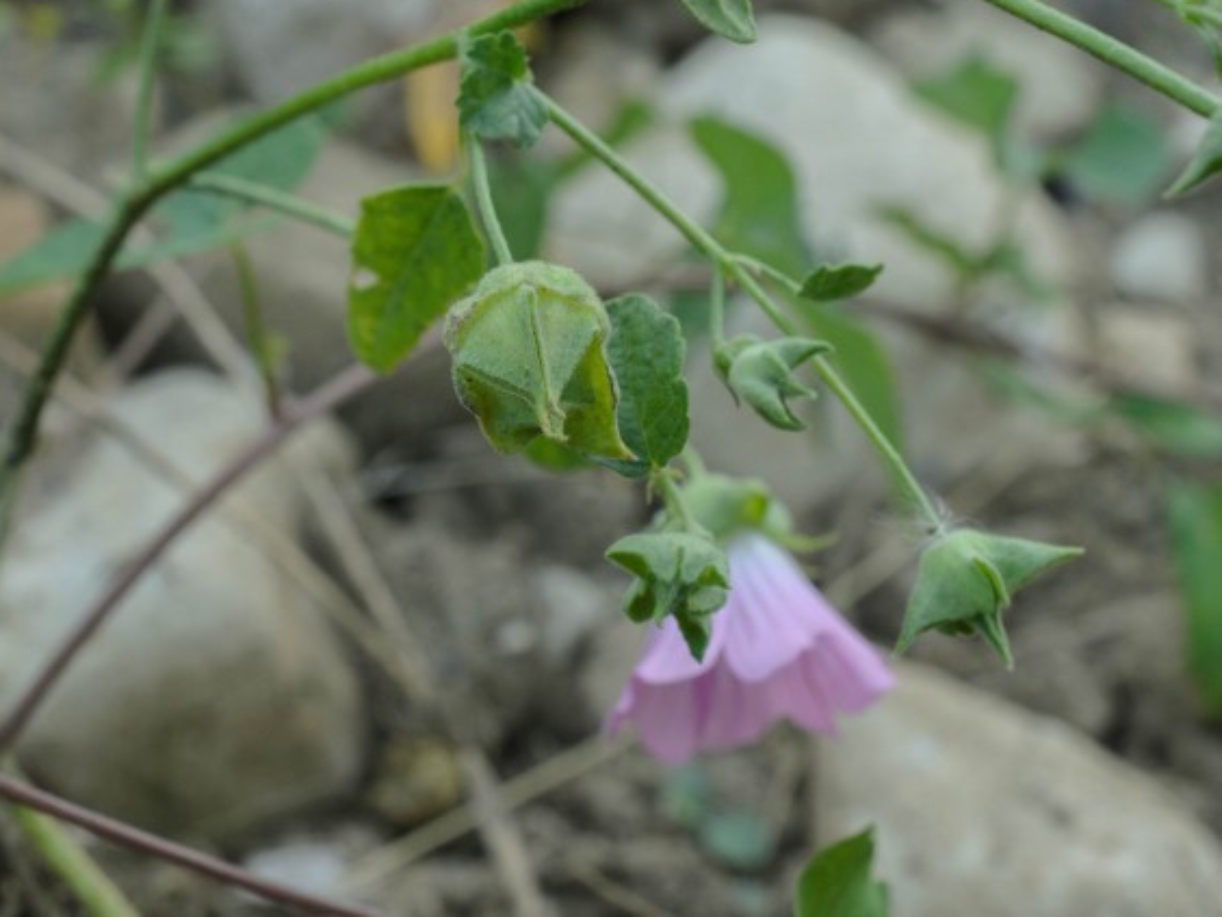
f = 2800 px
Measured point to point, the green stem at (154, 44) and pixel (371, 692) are 6.9 inches apart.
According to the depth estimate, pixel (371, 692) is 20.8 inches from the camera.
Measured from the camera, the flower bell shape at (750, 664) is 14.3 inches away.
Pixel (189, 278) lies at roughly 23.0 inches from the camera.
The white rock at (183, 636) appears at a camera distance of 19.8 inches.
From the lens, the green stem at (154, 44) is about 15.4 inches away.
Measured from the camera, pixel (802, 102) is 25.7 inches away.
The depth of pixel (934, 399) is 24.0 inches.
